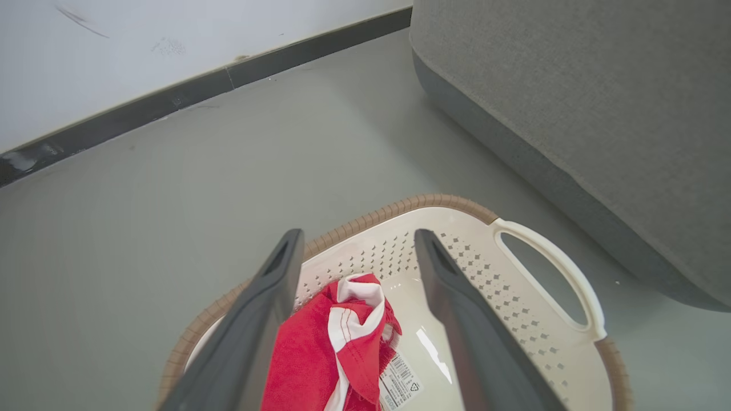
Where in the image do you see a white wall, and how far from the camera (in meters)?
(172, 45), 0.430 meters

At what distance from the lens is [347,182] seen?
18.24 inches

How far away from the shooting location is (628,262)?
1.091ft

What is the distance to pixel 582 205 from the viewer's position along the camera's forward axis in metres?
0.337

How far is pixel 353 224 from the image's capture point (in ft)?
0.773

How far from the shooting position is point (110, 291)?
35.5 cm

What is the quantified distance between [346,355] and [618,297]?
16.62 inches

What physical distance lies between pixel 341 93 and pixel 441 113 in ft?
0.685

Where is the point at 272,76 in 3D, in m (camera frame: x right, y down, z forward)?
(-0.197, -0.303, 0.569)

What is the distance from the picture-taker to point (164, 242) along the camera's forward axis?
1.289 ft

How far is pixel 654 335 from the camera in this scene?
370 mm

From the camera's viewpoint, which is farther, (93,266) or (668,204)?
(93,266)

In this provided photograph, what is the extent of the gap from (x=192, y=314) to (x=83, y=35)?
1.389 feet

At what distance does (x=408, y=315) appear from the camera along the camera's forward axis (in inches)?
13.77

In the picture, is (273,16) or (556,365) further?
(273,16)

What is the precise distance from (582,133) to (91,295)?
0.636m

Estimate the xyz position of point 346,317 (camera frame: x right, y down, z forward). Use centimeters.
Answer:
(-1.7, 8.8, 24.9)

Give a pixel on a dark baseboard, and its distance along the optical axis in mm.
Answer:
[143, 111], 472 mm
